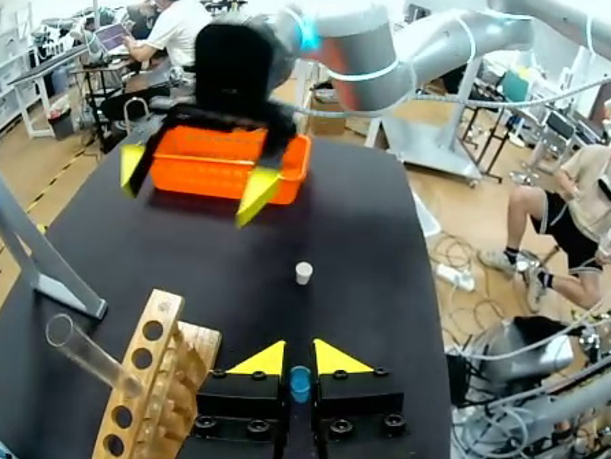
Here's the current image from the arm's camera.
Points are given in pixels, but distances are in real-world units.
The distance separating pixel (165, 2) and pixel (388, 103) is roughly 71.4in.
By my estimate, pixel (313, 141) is 26.1in from the camera.
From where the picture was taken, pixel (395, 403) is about 2.8in away.
